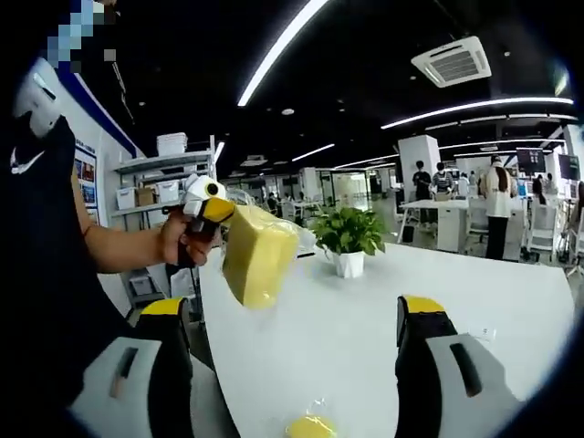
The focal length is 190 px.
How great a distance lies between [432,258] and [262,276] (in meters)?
1.020

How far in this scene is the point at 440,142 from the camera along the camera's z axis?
456.3cm

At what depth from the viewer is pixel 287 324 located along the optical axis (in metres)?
0.555

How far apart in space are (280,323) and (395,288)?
0.460 m

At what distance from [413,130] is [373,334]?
5.716m

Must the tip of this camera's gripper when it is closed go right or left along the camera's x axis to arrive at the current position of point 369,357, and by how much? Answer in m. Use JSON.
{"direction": "right", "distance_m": 0.176}

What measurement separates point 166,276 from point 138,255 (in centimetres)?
123.8

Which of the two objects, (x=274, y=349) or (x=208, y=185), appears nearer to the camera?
(x=208, y=185)

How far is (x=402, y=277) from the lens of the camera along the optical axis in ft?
2.333

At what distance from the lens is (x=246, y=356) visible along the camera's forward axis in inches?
16.20

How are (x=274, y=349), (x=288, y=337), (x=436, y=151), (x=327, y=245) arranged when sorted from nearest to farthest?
(x=274, y=349)
(x=288, y=337)
(x=327, y=245)
(x=436, y=151)

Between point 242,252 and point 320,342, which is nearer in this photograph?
point 242,252

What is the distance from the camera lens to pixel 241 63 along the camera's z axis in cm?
172.1

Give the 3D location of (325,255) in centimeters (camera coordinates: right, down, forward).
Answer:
(20.1, 25.1, 119.1)

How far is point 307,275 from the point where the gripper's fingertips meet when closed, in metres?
0.840

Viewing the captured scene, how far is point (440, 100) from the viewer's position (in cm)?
234.9

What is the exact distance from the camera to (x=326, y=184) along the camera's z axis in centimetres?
539.3

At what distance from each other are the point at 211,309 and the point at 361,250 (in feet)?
2.233

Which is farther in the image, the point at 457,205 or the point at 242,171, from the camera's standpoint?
the point at 242,171

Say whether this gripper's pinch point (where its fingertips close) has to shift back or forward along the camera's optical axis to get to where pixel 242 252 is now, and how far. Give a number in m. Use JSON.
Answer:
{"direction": "forward", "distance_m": 0.038}

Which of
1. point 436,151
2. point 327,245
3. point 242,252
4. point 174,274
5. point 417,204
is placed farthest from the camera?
point 436,151

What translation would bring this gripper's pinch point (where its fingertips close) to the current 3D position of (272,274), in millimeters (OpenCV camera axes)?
(-29, -5, 30)

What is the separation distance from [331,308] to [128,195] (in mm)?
2425

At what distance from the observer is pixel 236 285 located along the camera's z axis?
0.169m

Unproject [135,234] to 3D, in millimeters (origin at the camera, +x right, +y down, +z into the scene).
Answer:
(-299, 37, 271)

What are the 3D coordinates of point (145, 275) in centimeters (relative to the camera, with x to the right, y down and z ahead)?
(-189.6, 76.7, 183.7)

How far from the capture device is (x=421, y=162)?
4258mm
